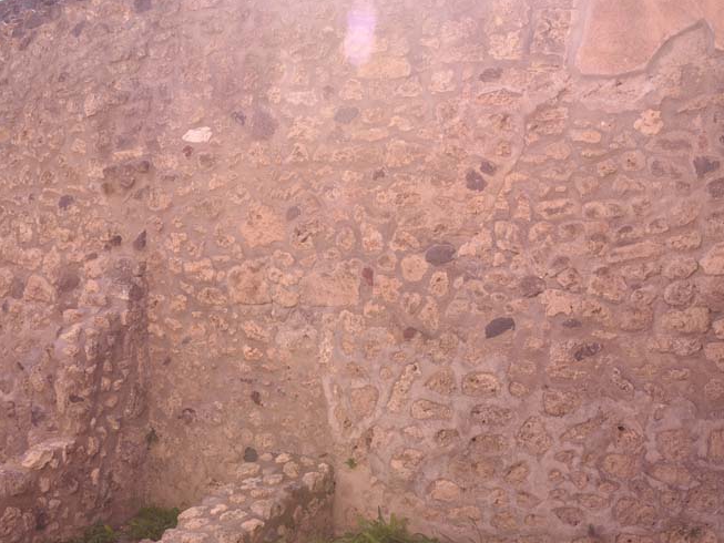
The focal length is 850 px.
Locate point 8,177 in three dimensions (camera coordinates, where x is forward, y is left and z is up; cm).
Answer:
(535, 228, 60)

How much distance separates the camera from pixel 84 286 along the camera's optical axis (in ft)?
15.9

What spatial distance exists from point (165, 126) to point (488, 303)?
7.05 feet

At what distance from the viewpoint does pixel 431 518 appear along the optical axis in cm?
395

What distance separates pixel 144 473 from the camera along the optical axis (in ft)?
15.8

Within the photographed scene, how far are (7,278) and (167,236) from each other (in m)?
1.34

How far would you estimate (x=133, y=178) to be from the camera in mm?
4825

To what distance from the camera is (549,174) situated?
12.0ft

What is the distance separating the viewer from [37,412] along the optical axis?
4.89 meters

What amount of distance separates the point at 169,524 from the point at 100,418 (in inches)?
27.2

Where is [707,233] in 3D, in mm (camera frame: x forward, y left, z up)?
(3436, -1385, 155)

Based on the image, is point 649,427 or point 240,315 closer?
point 649,427

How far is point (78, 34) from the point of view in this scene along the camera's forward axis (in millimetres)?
5090

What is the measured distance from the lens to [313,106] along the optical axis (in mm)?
4259

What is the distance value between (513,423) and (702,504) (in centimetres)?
79

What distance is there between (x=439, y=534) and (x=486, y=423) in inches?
22.6

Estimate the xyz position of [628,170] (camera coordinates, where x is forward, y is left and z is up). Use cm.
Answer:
(353, -110, 42)

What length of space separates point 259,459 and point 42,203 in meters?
2.18

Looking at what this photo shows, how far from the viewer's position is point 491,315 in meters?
3.79

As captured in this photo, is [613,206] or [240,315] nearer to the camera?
[613,206]
